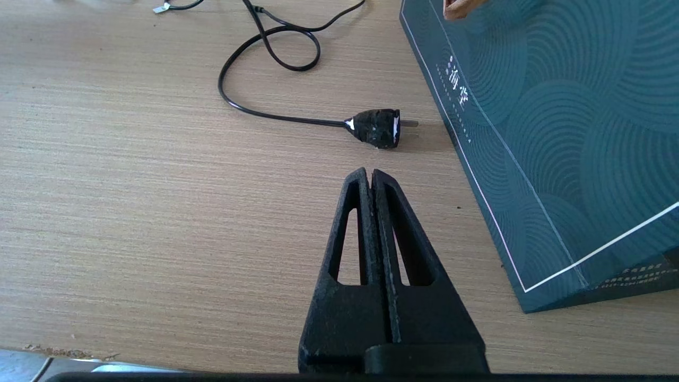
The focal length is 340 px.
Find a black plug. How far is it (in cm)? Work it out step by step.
Position in the image: (373, 125)
Edges: (381, 109), (381, 148)
Size in the image = 148 - 109 = 39 px
True size: about 2.9 cm
Distance from the camera = focal length * true size / size in the image = 340 * 2.9 / 39 = 25.3 cm
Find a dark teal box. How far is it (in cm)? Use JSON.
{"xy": [550, 72], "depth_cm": 15.9}
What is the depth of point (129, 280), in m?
0.21
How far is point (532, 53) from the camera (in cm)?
16.9
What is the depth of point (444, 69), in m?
0.27
